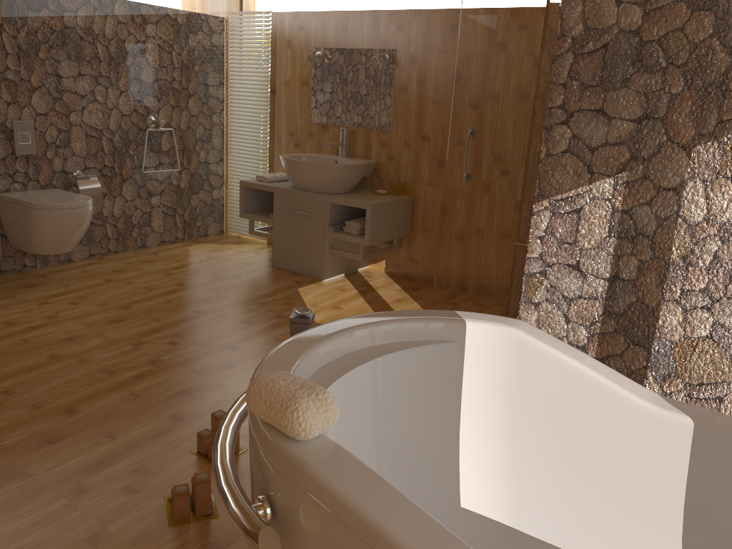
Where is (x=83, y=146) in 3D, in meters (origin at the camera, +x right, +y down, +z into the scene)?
(-1.85, -0.84, 4.15)

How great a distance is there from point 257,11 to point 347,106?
1099 mm

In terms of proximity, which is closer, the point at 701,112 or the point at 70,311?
the point at 701,112

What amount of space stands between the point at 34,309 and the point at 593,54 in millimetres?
2982

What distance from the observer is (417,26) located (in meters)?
4.03

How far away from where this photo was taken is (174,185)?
4.82 m

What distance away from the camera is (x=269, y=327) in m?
3.36

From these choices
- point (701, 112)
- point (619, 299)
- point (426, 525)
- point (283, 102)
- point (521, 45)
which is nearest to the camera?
point (426, 525)

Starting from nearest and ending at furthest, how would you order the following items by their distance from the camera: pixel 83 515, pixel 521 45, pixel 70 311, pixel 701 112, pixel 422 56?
pixel 83 515 < pixel 701 112 < pixel 521 45 < pixel 70 311 < pixel 422 56

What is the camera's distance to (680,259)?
2265 mm

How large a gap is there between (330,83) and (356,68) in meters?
0.24

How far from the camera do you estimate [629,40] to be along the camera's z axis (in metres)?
2.22

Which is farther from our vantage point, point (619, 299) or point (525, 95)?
point (525, 95)

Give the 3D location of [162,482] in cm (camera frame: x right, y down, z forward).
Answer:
(-64, 66, 201)

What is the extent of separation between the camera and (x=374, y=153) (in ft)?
14.4

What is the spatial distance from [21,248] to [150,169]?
44.2 inches

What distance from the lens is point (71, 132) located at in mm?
4073

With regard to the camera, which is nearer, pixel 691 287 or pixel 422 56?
pixel 691 287

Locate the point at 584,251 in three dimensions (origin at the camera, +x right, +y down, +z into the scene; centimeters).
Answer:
(85, -9, 245)

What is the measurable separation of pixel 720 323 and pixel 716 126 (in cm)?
68

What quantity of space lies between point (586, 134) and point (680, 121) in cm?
32

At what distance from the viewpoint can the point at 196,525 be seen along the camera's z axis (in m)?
1.82

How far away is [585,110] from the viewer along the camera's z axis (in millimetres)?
2351
